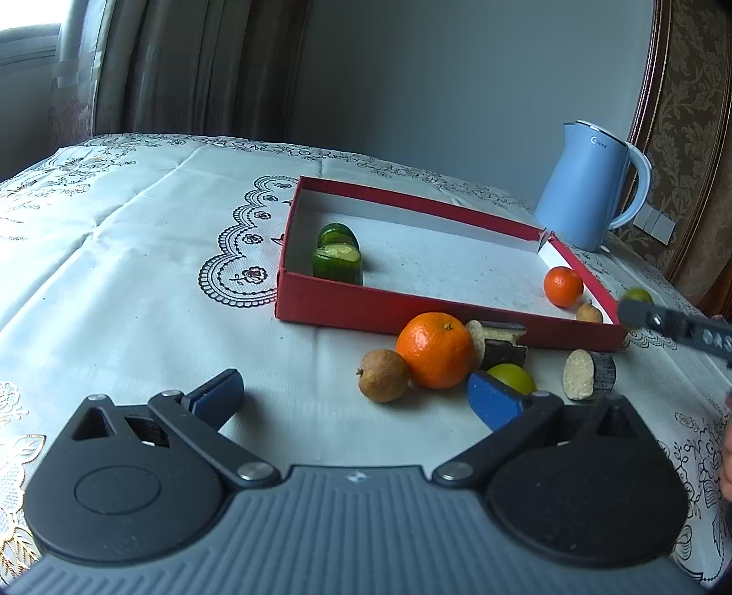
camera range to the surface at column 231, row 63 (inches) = 30.2
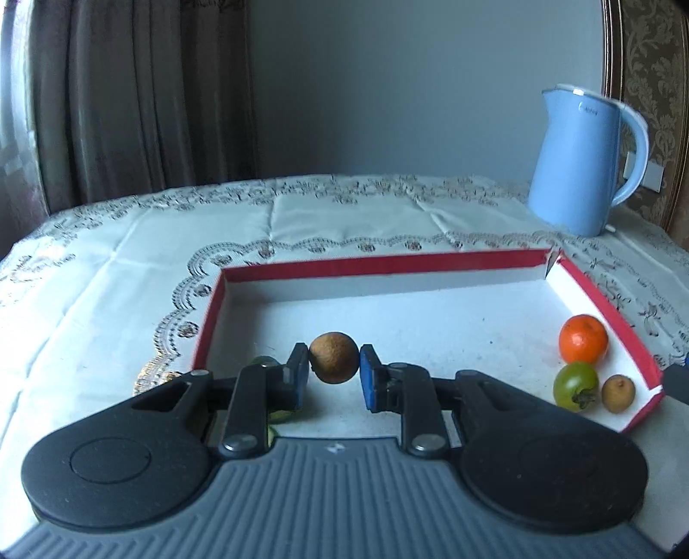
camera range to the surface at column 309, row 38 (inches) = 35.3
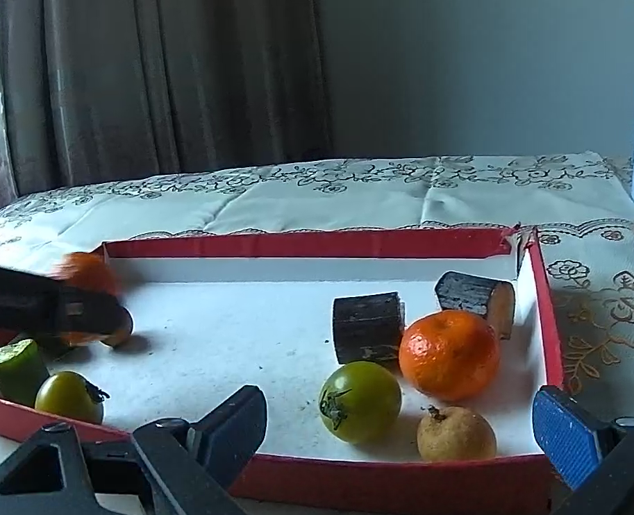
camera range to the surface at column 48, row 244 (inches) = 20.6
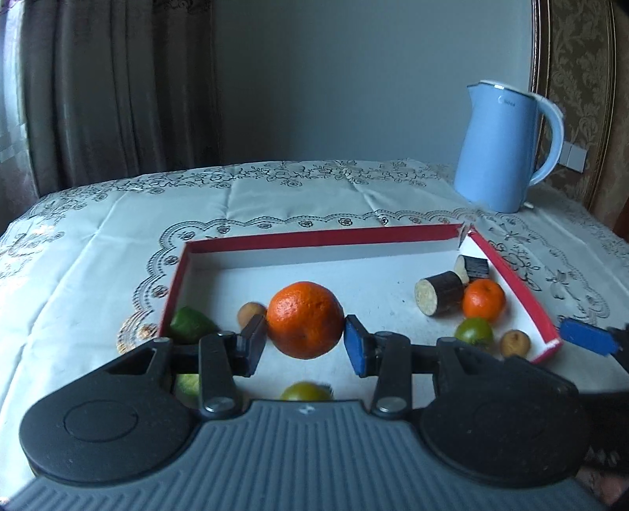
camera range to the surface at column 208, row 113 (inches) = 43.5
